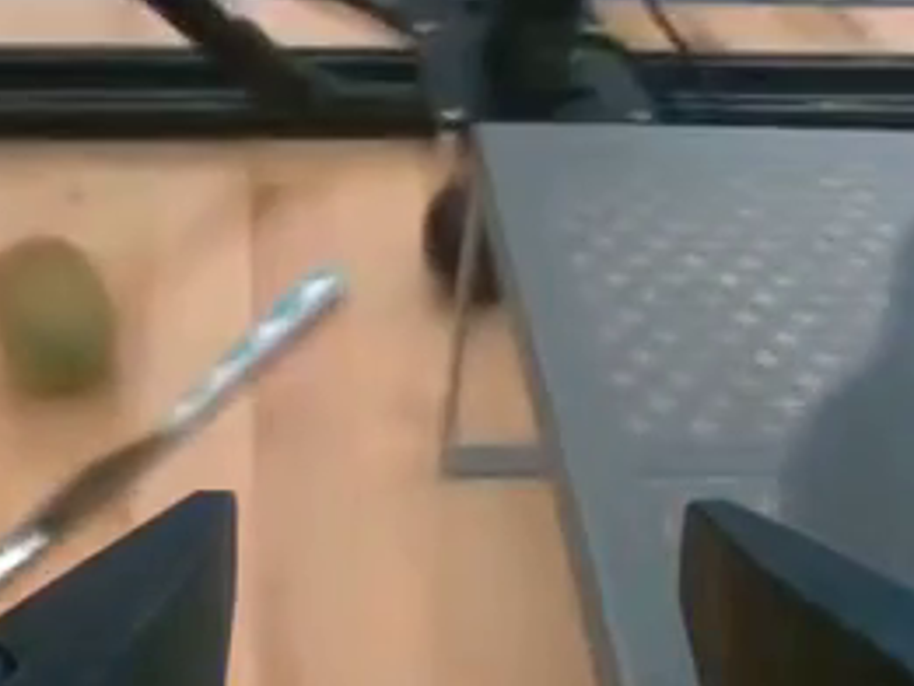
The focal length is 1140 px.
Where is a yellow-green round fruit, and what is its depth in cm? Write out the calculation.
Location: (47, 285)
Edge pixels: (32, 238), (71, 394)
Apparent size = sqrt((71 - 32)**2 + (394 - 238)**2) = 161 px
Physical size ~ 6.9 cm
Distance from the camera = focal length * physical size / apparent size = 1140 * 6.9 / 161 = 48.9 cm
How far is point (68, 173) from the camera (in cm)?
60.6
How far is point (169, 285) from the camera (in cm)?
53.8
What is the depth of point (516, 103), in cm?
64.0
